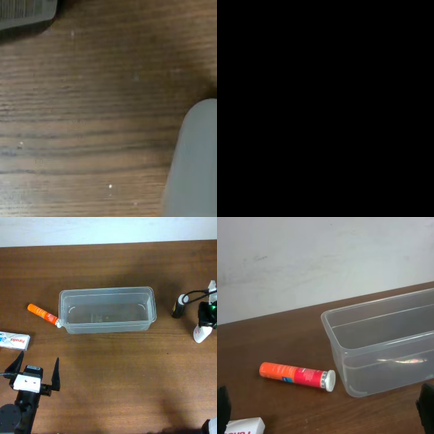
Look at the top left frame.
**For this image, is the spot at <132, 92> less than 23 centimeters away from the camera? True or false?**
true

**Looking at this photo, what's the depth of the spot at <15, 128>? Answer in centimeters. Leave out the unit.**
18.6

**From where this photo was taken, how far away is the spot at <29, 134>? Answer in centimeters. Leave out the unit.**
18.5

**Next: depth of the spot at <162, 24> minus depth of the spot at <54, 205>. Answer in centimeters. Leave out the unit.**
-4.7

